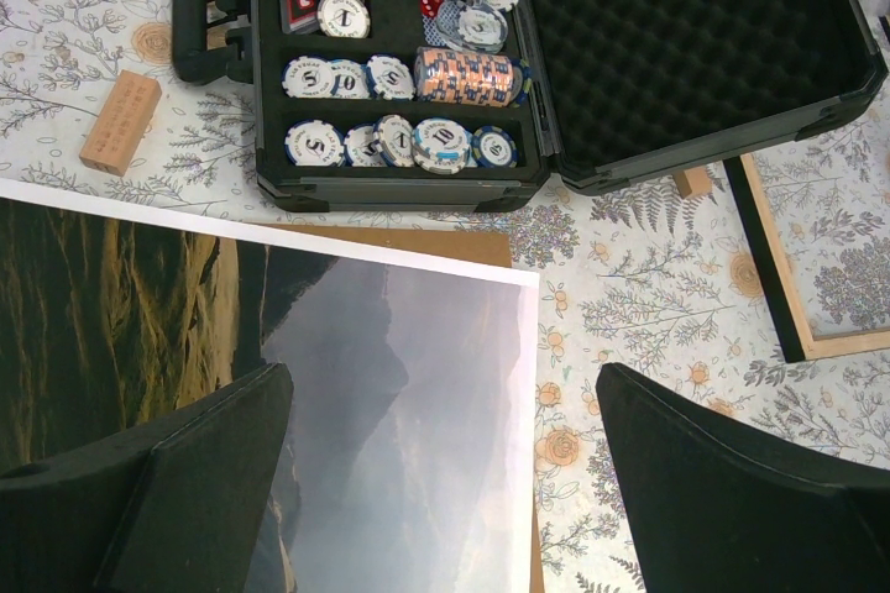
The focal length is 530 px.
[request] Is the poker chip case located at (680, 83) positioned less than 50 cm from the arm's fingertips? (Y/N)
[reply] Y.
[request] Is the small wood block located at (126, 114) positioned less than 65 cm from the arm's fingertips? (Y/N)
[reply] Y.
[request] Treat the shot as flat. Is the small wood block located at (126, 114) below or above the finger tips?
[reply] Above.
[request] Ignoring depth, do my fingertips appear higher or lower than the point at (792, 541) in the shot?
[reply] Higher.
